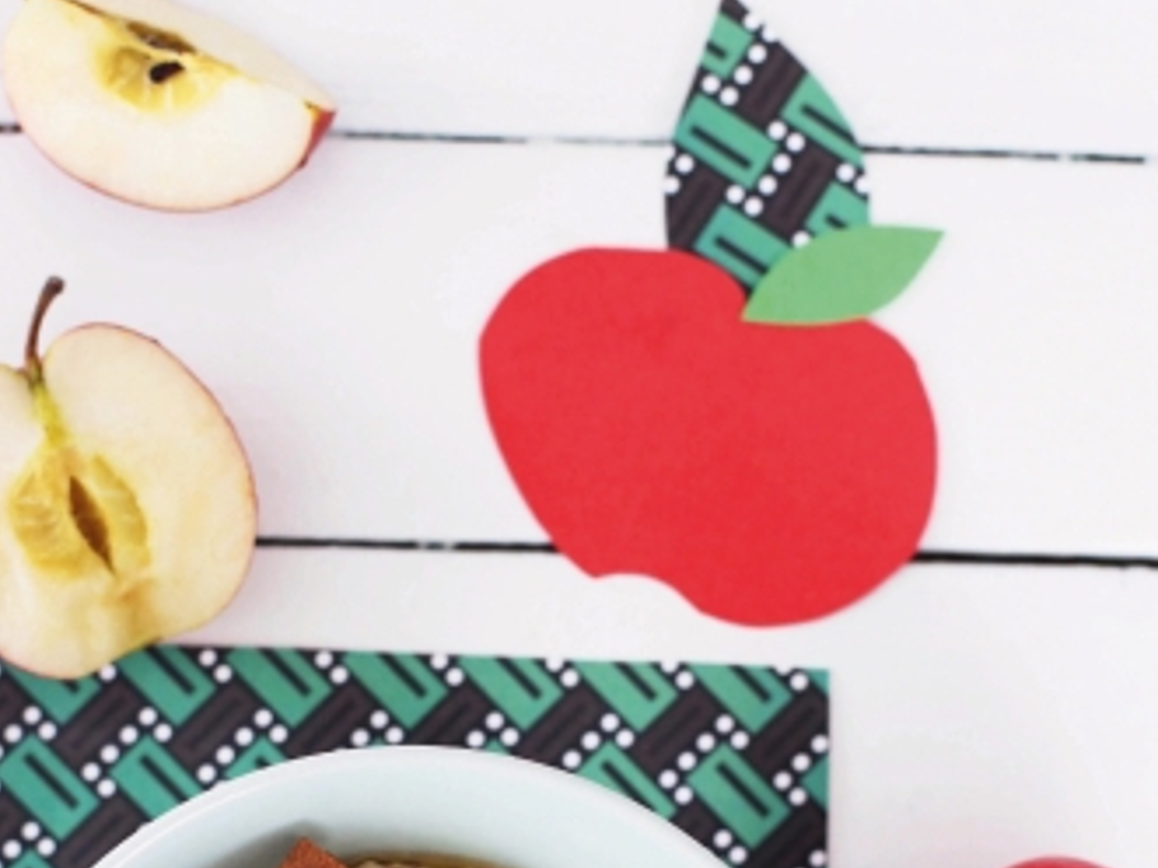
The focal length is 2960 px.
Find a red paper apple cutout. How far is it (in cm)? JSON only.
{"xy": [725, 362], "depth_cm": 60.2}
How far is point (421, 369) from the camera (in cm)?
59.8
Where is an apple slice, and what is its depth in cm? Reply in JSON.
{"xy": [82, 498], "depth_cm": 57.2}
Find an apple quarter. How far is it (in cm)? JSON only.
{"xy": [155, 96], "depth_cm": 57.8}
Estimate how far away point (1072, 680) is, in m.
0.603
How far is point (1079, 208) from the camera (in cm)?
60.6
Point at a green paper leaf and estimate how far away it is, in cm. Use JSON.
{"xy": [841, 274], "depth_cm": 60.3}
